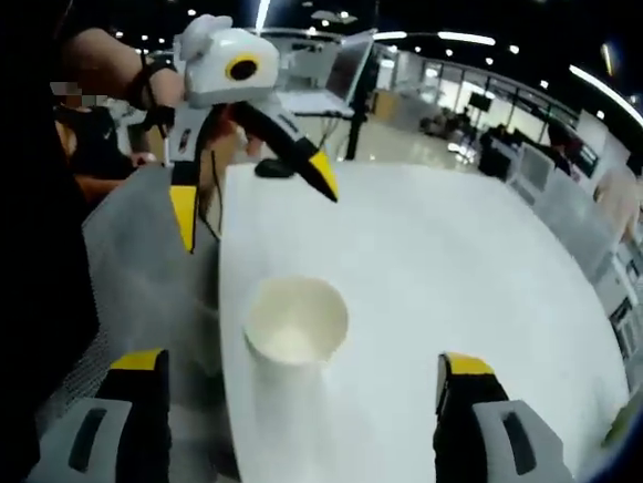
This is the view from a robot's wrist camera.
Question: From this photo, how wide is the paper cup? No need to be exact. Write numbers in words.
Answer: seven centimetres

